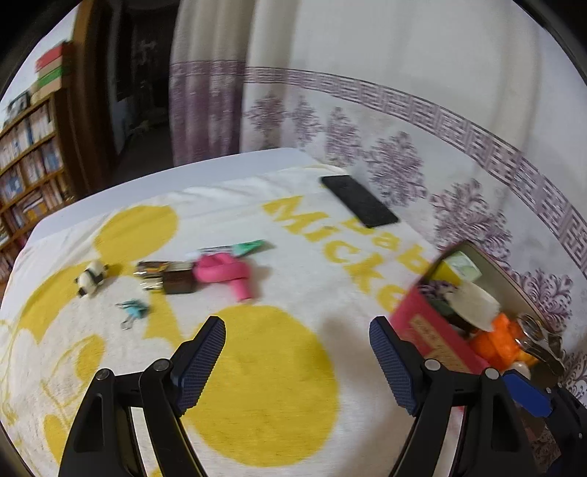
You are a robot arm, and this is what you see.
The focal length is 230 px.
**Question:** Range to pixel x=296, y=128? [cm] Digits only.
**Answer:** 54.5

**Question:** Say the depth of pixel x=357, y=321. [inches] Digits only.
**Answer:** 8.7

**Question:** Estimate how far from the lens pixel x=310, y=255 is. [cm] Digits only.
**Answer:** 28.3

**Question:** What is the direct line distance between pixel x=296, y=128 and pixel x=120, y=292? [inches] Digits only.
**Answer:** 22.1

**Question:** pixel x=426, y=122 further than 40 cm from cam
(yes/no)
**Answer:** no

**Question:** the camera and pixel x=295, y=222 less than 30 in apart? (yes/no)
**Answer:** yes

